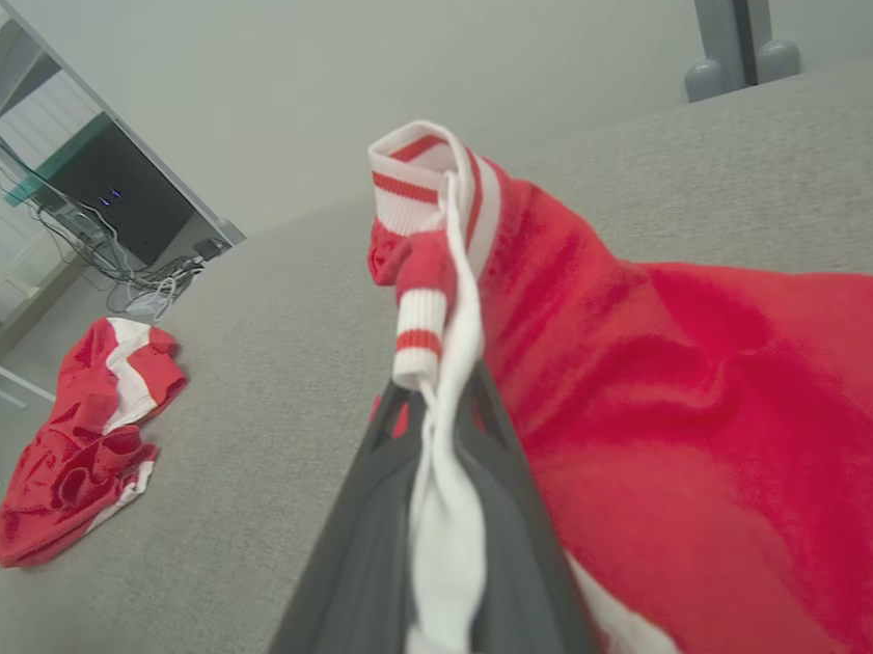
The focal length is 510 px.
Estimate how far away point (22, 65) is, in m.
1.158
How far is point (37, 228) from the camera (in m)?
2.406
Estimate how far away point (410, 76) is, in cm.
70.2
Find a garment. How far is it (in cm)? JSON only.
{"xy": [85, 460], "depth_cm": 34.3}
